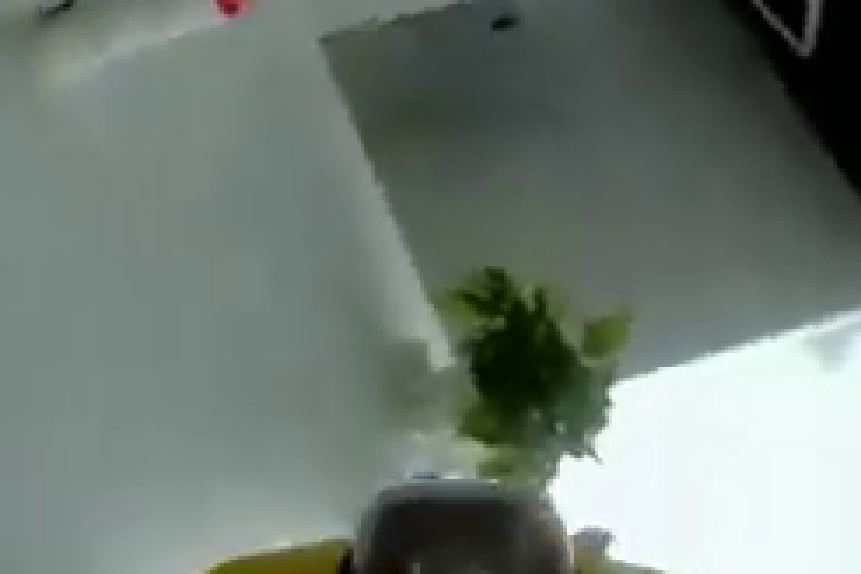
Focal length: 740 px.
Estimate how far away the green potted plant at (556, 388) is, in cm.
122.8
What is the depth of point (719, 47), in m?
3.445
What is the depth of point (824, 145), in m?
3.036
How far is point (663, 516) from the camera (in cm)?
229.1
